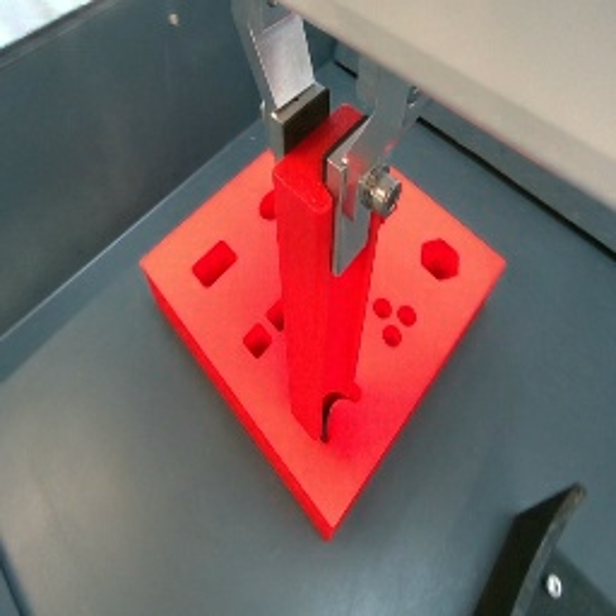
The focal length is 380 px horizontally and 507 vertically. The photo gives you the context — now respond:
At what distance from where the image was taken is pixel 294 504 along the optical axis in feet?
0.951

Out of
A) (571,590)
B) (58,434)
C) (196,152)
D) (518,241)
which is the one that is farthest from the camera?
(196,152)

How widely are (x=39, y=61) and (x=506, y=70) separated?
0.365 meters

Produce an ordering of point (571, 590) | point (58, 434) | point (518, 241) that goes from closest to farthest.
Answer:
point (571, 590) → point (58, 434) → point (518, 241)

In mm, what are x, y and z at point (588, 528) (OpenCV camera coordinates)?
(219, 126, 284)

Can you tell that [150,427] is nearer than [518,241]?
Yes

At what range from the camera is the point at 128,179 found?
0.387 metres

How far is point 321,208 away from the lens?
12.3 cm

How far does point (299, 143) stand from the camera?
13.2 centimetres

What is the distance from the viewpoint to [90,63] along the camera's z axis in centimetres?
32.9

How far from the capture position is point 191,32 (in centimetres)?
38.5

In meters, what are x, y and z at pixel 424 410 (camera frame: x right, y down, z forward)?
(0.106, 0.066, 0.322)

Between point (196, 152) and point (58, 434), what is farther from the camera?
point (196, 152)

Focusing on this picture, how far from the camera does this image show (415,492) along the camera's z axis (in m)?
0.294

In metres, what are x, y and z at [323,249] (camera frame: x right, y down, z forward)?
(0.008, -0.016, 0.136)

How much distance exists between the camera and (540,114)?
2.46 inches

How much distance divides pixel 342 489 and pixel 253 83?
1.231ft

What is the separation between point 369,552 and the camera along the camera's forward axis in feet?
0.905

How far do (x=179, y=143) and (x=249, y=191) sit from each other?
11.5 cm

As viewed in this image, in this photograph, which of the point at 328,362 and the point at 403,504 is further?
the point at 403,504

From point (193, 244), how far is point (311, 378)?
6.99 inches

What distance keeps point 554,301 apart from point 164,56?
0.429 meters

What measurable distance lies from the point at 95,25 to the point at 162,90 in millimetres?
72
